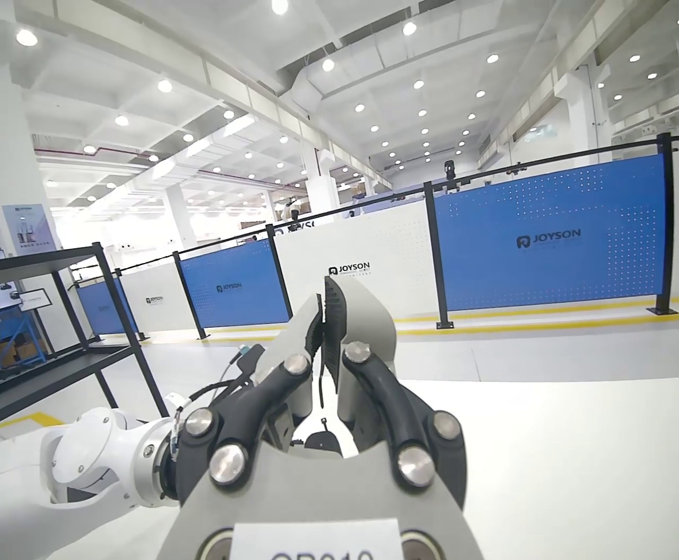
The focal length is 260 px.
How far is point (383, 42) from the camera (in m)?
3.282
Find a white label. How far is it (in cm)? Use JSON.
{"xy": [371, 539], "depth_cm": 4.7}
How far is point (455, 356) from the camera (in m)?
1.806
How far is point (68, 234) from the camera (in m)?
4.549
